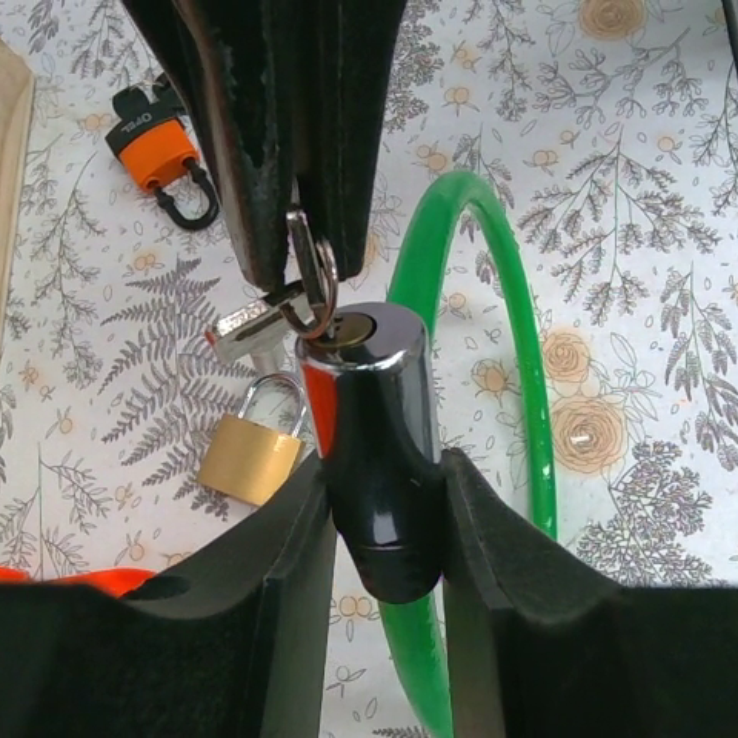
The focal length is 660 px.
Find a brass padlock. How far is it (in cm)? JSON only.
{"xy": [251, 457], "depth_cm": 33.8}
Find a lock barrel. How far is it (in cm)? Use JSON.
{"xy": [368, 380], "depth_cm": 9.9}
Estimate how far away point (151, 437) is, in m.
0.370
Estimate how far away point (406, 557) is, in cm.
12.2
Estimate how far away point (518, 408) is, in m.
0.342
